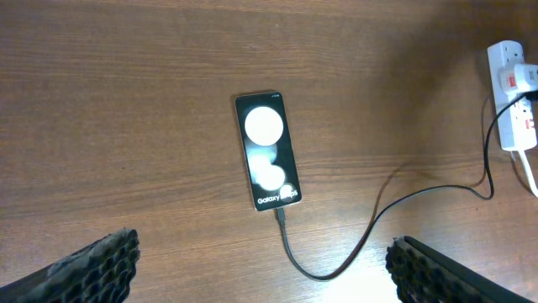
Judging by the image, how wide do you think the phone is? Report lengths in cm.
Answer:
7.0 centimeters.
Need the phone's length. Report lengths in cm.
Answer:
16.4 centimeters.
